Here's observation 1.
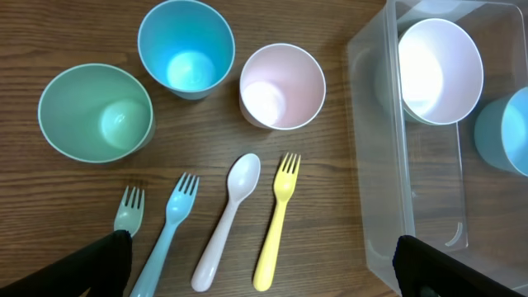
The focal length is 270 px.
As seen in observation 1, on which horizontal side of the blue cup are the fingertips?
left

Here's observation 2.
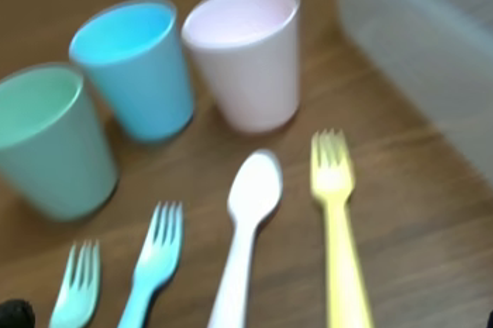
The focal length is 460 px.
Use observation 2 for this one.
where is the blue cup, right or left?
left

